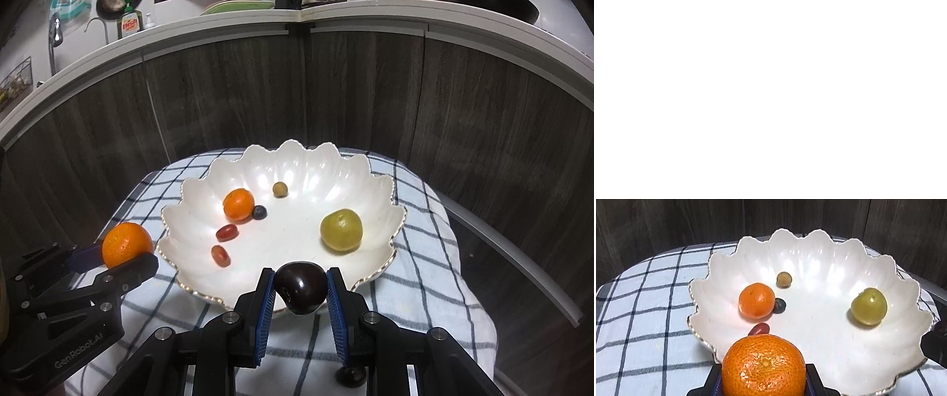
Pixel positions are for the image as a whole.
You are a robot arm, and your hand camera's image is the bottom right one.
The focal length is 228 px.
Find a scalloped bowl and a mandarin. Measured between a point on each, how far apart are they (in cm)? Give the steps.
Scalloped bowl: at (895, 356), depth ≈ 21.8 cm
Mandarin: at (764, 377), depth ≈ 9.5 cm
Difference across the image ≈ 14.8 cm
Depth difference = 21.8 − 9.5 = 12.3 cm
Straight-line distance = √(difference across the image² + depth difference²) = √(14.8² + 12.3²) = 19.2 cm
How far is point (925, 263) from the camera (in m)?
0.426
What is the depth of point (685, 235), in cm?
55.0
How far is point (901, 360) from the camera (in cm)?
20.1
